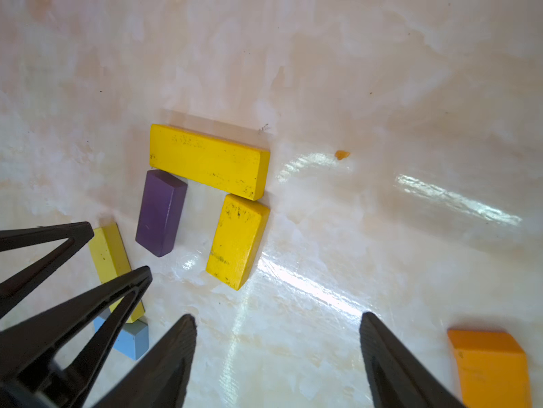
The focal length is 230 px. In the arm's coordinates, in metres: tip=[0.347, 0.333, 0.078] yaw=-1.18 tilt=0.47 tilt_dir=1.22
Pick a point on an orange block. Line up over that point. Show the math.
Orange block: pixel (491, 368)
Where the gripper would land: (309, 263)
Error right in the image ~ 0.098 m
Error up in the image ~ -0.031 m
Image right, in the arm's axes = (cos(yaw), sin(yaw)) = (cos(-1.18), sin(-1.18)) = (0.381, -0.925)
Image up, in the arm's axes = (-sin(yaw), cos(yaw)) = (0.925, 0.381)
Move = error right * image right + error up * image up = 0.098 * (0.381, -0.925) + (-0.031) * (0.925, 0.381) = (0.009, -0.102) m
Goal = tip + move = (0.347, 0.333) + (0.009, -0.102) = (0.356, 0.231) m
Length of the move = sqrt(0.009**2 + (-0.102)**2) = 0.102 m
Already lined up (within 0.02 m)? 0.102 >= 0.02, so no
